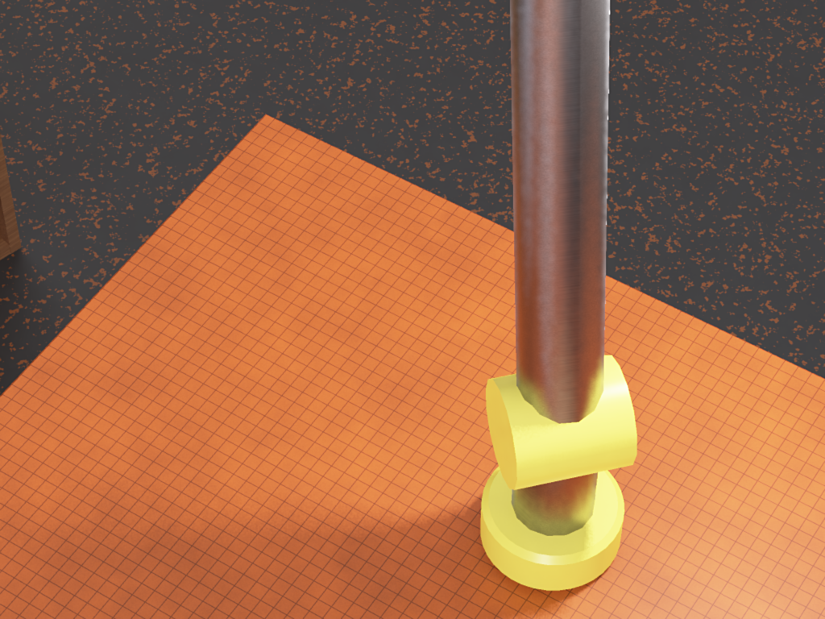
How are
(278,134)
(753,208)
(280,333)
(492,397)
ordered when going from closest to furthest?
(492,397), (280,333), (278,134), (753,208)

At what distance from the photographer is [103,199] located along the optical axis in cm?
257.2

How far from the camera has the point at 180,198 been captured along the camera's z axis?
257.3 centimetres

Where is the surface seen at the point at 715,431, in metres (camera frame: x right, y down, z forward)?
(0.191, 0.077, 1.489)

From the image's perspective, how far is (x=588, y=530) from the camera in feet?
4.59

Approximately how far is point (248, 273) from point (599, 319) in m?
0.36

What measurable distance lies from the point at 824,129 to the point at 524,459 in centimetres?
141.5

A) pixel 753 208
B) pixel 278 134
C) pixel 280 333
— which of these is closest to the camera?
pixel 280 333

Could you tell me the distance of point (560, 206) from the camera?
122.0 centimetres

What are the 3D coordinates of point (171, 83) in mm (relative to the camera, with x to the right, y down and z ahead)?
(-274, -256, 2685)

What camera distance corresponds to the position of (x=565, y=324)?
1.27 metres

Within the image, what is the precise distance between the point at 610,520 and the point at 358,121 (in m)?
1.30

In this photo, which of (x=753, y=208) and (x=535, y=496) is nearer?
(x=535, y=496)

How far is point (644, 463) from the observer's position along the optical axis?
1473 millimetres

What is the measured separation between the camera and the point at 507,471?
1349mm

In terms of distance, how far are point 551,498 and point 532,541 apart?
0.04 meters

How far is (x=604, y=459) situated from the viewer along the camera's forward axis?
1.33m

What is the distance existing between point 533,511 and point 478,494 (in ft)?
0.26

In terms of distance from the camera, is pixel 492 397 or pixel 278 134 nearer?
pixel 492 397

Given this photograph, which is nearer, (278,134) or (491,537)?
(491,537)

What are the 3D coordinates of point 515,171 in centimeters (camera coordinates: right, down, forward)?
(5.3, -7.2, 122.8)

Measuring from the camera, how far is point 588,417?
132.1cm

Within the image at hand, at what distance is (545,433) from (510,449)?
0.079 feet
